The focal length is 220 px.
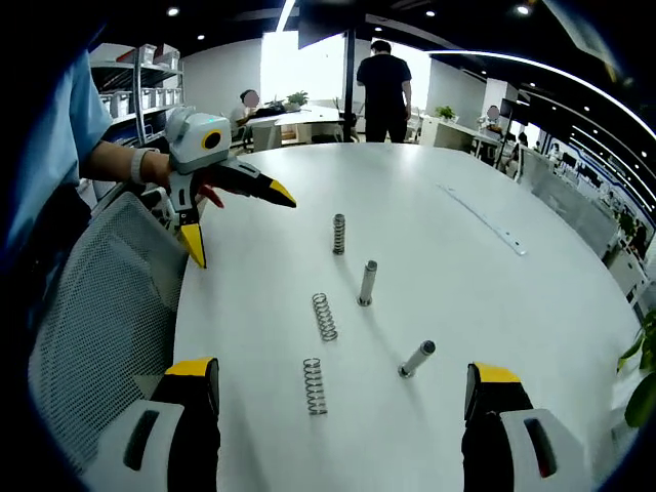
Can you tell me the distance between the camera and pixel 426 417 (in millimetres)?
146

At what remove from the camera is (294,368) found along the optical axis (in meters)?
0.18

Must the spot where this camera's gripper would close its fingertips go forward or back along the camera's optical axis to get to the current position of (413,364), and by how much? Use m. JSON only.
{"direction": "forward", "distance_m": 0.036}

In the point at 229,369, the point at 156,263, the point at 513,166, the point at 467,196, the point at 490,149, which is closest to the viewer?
the point at 229,369

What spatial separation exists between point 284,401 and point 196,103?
496.7cm

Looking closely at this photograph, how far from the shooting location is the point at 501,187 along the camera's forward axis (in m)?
0.60

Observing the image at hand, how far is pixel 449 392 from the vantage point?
16.2 cm

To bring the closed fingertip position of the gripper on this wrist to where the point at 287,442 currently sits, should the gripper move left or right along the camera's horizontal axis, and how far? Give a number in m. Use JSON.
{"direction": "left", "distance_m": 0.045}

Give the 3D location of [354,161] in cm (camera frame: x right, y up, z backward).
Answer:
(5.4, 29.9, -60.9)

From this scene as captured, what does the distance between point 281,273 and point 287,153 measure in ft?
1.85

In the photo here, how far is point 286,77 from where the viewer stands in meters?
3.00

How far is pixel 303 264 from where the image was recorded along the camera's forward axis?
28.4cm

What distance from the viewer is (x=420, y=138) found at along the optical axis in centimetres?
327.2

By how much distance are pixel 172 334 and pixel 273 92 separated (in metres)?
4.58

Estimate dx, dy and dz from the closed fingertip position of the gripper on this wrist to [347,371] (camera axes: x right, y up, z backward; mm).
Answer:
(7, -41, -58)

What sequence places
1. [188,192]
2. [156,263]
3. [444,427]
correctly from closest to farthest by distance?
[444,427] < [188,192] < [156,263]

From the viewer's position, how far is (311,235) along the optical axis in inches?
13.07

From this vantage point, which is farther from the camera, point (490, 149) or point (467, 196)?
point (490, 149)

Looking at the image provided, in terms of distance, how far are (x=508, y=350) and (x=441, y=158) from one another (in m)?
0.80

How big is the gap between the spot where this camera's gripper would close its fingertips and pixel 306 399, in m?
0.08

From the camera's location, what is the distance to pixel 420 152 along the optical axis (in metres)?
0.77

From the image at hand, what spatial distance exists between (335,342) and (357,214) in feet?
0.79

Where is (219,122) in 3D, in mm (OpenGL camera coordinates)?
(-133, 157, -185)

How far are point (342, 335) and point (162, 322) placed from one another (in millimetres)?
247

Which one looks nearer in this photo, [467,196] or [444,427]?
[444,427]

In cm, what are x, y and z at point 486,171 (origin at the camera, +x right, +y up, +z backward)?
(64.8, 38.4, -72.0)

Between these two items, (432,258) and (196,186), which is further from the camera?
(432,258)
